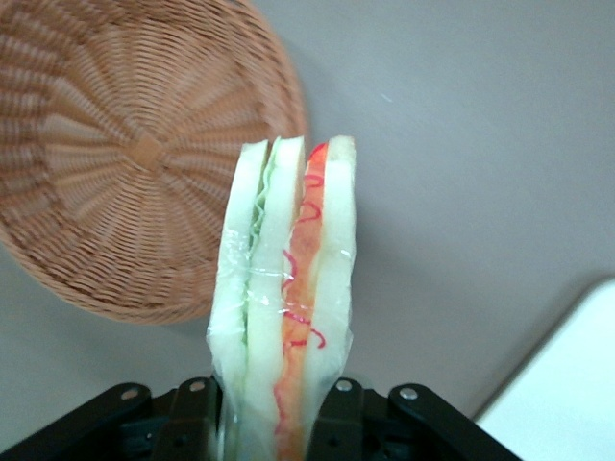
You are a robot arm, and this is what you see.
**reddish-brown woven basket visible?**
yep

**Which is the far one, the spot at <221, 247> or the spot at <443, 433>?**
the spot at <221, 247>

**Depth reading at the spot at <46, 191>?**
35.1 cm

